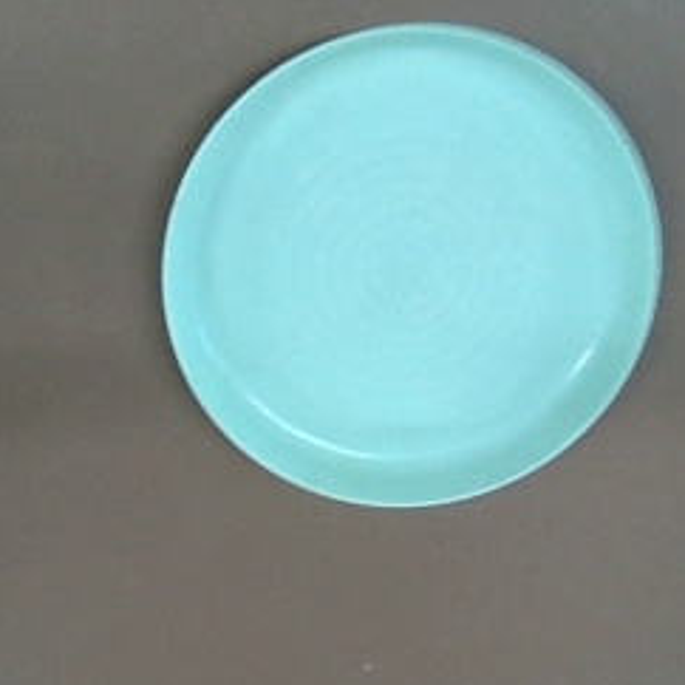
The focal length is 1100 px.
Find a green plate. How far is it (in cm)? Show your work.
Location: (414, 239)
Endpoints: (165, 266), (660, 266)
Size in pixels = 660 - 165 = 495 px
Real size: about 18.6 cm
Depth = focal length * real size / size in pixels = 1100 * 18.6 / 495 = 41.3 cm
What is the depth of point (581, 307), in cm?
42.7
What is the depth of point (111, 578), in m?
0.47
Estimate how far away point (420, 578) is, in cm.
47.3
